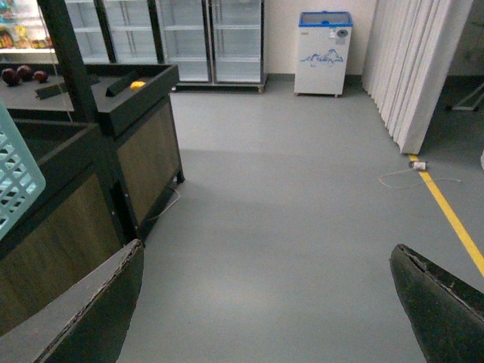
1. sideways move needed to align with the basket located at (23, 181)?
[A] 0.30 meters left
[B] 0.30 meters right
A
2. How far away from the viewer does the basket located at (23, 181) sit?
[A] 0.39 meters
[B] 0.11 meters
[C] 0.21 meters
[D] 0.74 meters
A
